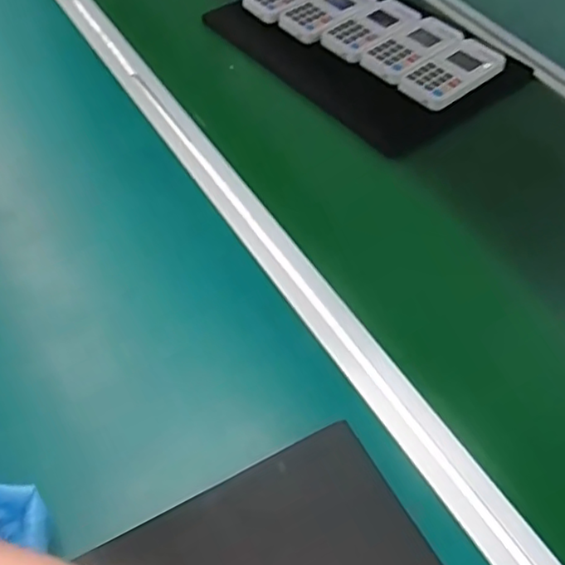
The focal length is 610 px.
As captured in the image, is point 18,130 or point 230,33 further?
point 230,33

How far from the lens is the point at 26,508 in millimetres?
353

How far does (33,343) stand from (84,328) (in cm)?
4.5

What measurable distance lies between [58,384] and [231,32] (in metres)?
0.531

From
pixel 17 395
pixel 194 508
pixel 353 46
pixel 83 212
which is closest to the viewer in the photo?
pixel 194 508

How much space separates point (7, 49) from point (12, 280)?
1.146 feet

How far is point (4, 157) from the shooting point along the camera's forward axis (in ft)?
2.067

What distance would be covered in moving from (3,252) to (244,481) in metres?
0.317

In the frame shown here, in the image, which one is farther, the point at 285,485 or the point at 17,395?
the point at 17,395

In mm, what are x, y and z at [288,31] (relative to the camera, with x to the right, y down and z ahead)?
(7, -310, 780)

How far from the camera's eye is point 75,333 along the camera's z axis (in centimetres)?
53.0

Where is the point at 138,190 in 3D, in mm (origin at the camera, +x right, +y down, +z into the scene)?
(-147, -92, 621)

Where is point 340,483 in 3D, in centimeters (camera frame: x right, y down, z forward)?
(4.0, 13.9, 41.1)

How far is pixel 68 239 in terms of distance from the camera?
58.3cm

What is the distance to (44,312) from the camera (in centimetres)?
52.8

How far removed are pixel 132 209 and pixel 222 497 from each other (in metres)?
0.321

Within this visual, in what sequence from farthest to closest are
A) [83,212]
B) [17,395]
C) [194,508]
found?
[83,212] → [17,395] → [194,508]

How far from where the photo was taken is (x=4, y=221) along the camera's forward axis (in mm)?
575

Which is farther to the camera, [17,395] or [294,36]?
[294,36]

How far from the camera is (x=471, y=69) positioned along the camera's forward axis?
0.713 meters

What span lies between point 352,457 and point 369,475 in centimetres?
1.7

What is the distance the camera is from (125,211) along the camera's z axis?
60.9 centimetres

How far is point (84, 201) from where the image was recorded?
1.985ft
